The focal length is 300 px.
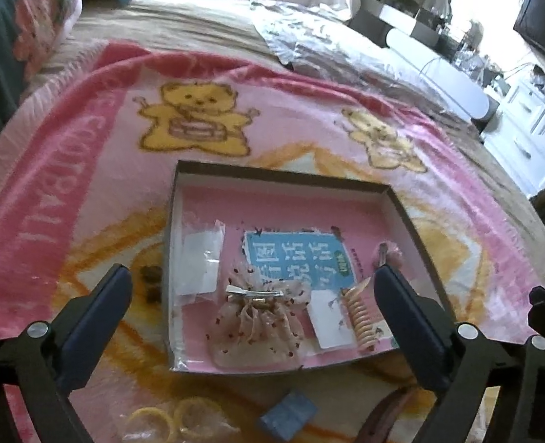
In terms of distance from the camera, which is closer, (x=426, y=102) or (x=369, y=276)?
(x=369, y=276)

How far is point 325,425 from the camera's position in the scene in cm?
21.7

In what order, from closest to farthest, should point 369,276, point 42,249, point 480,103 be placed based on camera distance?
point 42,249 < point 369,276 < point 480,103

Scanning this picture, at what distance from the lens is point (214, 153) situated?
1.306 feet

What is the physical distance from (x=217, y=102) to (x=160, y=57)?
16.0 cm

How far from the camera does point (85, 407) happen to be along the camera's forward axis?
16.7 cm

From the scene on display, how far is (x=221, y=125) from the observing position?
0.447 meters

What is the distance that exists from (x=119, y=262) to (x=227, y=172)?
159 millimetres

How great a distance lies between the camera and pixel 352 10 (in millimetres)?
2123

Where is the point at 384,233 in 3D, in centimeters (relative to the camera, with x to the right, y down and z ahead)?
(15.5, 1.9, 39.8)

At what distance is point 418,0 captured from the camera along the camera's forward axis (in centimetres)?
217.8

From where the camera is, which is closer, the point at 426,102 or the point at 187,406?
the point at 187,406

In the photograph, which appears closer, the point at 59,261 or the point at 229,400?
the point at 229,400

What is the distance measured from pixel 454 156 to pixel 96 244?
2.580 feet

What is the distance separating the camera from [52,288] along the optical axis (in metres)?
0.218

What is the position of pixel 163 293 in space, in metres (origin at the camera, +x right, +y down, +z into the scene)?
(-0.084, 0.058, 0.221)

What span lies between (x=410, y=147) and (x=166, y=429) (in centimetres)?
66.0

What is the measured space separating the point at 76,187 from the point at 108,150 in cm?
7.4

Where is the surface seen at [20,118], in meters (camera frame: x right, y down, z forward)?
(-0.329, -0.124, 0.273)

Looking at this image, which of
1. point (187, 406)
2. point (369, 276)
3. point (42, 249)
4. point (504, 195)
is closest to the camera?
point (187, 406)

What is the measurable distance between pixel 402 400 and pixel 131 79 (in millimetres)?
612

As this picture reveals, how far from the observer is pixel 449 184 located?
561 mm

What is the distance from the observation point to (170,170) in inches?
13.87
